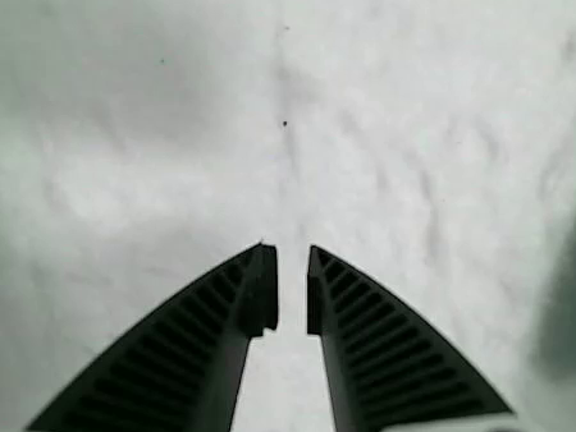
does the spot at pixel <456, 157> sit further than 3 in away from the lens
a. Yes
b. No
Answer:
a. Yes
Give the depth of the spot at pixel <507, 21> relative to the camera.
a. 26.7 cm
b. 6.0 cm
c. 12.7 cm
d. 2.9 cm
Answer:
c. 12.7 cm
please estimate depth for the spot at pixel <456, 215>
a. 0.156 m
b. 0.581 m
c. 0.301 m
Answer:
a. 0.156 m
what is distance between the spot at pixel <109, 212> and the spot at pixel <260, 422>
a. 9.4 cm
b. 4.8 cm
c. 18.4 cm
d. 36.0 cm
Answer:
a. 9.4 cm
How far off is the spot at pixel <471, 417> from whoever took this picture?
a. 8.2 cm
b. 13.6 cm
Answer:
a. 8.2 cm
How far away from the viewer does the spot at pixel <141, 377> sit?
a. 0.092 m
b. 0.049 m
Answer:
a. 0.092 m
